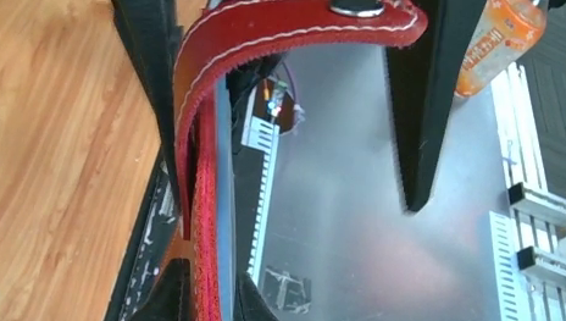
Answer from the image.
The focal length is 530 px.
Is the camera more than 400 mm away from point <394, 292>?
Yes
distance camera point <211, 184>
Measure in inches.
3.7 in
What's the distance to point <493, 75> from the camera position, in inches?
33.9 in
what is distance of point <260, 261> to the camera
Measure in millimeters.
568 mm
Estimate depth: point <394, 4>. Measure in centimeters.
9.6 cm
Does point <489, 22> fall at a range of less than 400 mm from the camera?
No
